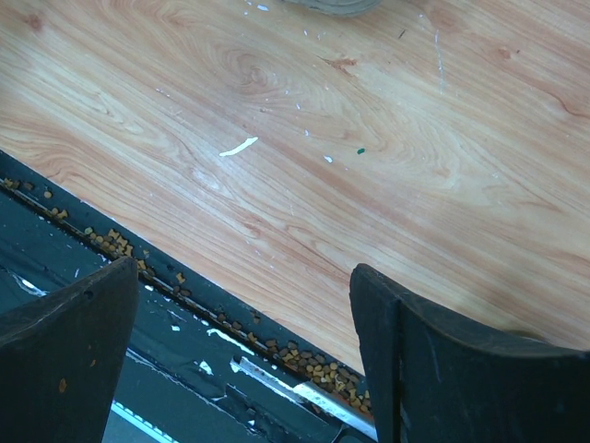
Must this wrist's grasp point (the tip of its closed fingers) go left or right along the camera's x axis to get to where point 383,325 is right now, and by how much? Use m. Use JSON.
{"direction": "right", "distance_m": 0.043}

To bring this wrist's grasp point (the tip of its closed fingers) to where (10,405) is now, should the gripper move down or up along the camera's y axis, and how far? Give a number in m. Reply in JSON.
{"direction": "down", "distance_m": 0.017}

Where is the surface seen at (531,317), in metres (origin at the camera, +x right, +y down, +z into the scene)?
(0.177, 0.072, 0.314)

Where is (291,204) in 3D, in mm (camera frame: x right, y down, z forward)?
(-3, -14, 318)

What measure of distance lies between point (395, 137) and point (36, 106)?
0.306 m

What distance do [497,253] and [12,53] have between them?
433mm

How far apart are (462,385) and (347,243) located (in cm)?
25.1

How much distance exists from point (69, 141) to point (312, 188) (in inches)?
8.49

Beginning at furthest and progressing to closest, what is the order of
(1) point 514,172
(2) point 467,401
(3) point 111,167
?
(3) point 111,167
(1) point 514,172
(2) point 467,401

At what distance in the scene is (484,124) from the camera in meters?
0.297

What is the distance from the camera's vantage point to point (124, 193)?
330mm

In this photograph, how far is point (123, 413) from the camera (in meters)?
0.359

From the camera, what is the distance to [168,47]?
0.309 meters

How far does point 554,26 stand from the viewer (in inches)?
11.18

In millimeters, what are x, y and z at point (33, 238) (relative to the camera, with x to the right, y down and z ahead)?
(-242, 16, 344)

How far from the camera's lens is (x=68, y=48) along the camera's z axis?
31.6 cm

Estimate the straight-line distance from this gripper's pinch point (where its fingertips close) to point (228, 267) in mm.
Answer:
187

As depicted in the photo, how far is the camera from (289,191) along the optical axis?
31.7 cm

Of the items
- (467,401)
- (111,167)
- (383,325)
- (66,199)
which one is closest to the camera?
(467,401)

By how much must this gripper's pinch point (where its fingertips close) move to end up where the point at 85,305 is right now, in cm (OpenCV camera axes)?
(-3.5, 0.5, -4.9)

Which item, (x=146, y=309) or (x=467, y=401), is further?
(x=146, y=309)

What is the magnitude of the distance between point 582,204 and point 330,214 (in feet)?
0.582

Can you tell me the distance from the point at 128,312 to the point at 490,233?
0.269m

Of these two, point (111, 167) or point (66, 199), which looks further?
point (66, 199)

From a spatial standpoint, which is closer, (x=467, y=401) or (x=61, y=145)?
(x=467, y=401)

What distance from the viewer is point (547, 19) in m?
0.284

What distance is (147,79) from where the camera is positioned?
12.36 inches
